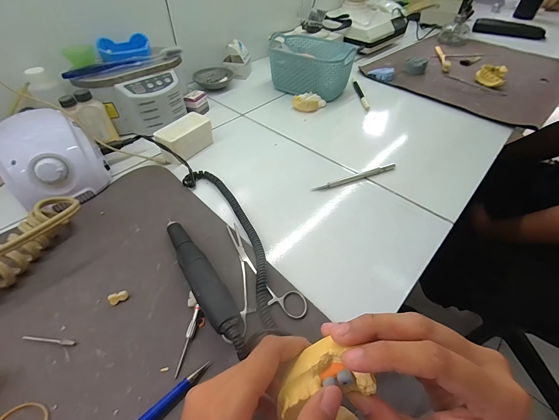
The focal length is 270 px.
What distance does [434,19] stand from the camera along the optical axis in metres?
0.867

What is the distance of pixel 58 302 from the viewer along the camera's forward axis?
267 millimetres

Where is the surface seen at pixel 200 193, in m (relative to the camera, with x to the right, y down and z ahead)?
(-0.108, -0.023, 0.373)

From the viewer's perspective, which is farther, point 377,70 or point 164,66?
point 377,70

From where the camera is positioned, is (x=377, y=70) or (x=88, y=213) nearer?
(x=88, y=213)

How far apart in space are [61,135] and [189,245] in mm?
234

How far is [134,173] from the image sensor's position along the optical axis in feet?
1.303

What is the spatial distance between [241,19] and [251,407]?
0.860 metres

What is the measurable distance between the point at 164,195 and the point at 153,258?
0.098 m

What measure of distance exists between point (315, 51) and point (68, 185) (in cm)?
53.5

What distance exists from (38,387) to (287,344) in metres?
0.212

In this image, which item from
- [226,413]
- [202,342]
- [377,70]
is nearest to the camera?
[226,413]

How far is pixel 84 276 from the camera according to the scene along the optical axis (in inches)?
11.30

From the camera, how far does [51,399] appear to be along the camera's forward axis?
0.212 m

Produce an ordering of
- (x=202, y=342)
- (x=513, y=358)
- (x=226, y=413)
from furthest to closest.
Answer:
1. (x=513, y=358)
2. (x=202, y=342)
3. (x=226, y=413)

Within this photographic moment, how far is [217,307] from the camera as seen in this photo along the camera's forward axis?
0.779 feet

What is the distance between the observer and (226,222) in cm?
33.6

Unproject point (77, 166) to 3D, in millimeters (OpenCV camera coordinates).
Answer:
(-252, -55, 340)

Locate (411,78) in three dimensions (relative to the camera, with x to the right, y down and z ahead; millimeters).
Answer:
(303, -300, 624)

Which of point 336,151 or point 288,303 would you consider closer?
point 288,303

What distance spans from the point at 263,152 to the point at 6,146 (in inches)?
12.76

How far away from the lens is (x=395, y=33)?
2.488ft

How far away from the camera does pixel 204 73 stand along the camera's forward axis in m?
0.612
